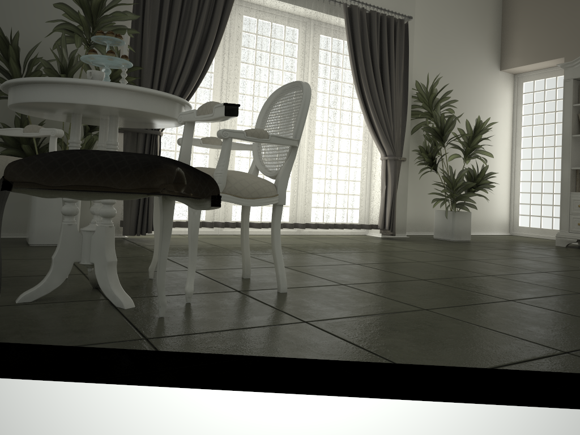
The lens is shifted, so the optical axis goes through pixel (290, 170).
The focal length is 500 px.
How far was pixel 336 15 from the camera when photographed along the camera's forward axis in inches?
223

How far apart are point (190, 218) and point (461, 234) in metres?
4.69

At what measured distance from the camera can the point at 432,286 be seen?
108 inches

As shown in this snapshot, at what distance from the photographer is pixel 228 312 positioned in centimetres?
193

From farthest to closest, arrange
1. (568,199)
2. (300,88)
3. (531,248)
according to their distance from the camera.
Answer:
(568,199) > (531,248) > (300,88)

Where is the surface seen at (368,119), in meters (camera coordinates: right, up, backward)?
(0.88, 0.57, -5.60)

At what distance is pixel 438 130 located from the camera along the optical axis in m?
5.91

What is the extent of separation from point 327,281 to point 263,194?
2.49ft

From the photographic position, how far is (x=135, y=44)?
435cm

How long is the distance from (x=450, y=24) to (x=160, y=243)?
6394 millimetres

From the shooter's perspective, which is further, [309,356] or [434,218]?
[434,218]

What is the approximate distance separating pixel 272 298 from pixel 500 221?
249 inches

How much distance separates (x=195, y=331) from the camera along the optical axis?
1.65 meters

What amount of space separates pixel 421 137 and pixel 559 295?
14.0 feet

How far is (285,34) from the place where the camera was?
5.30 metres

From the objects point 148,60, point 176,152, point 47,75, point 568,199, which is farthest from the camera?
point 568,199

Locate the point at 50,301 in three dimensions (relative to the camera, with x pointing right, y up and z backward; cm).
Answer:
(-94, -51, -196)

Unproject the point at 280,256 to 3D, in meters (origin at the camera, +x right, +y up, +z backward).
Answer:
(-0.05, -0.41, -2.37)

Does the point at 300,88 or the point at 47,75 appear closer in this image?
the point at 300,88

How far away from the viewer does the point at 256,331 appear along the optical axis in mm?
1684

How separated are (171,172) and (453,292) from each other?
5.36 feet

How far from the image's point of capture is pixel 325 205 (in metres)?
5.46

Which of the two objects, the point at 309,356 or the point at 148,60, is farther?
the point at 148,60
